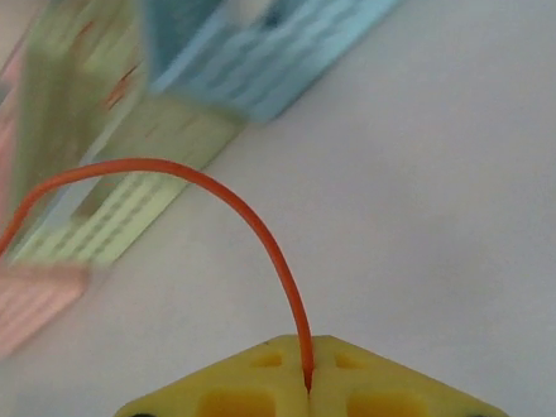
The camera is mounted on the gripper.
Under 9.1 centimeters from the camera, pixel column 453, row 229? No
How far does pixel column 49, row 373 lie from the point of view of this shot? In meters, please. 0.484 meters
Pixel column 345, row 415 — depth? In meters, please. 0.066 meters
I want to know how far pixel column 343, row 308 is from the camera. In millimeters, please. 243 millimeters
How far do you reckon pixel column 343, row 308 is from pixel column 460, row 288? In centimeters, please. 6.2 centimeters
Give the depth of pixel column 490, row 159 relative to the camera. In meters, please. 0.203 meters
